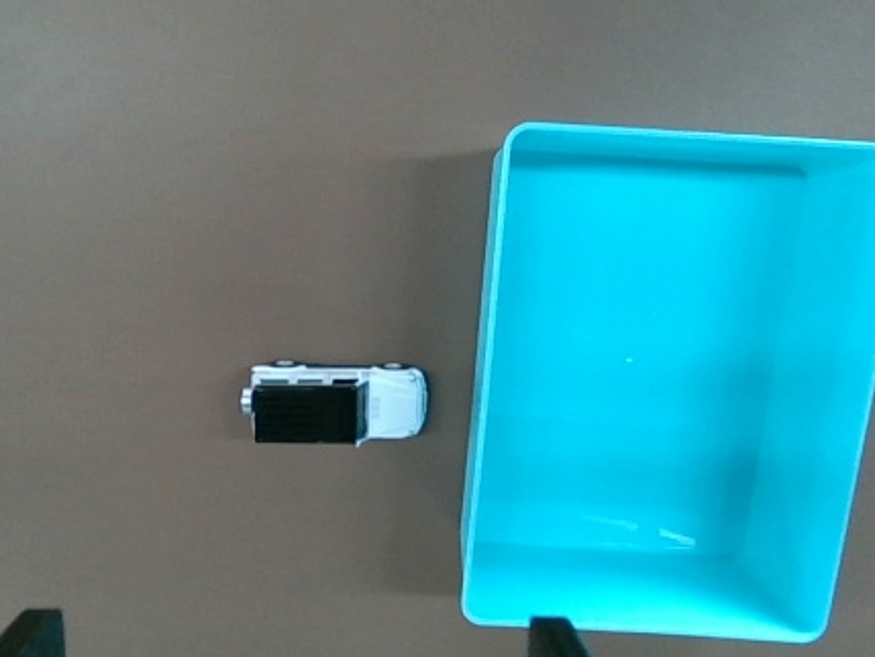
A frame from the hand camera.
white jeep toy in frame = Yes
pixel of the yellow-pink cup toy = Not in this picture
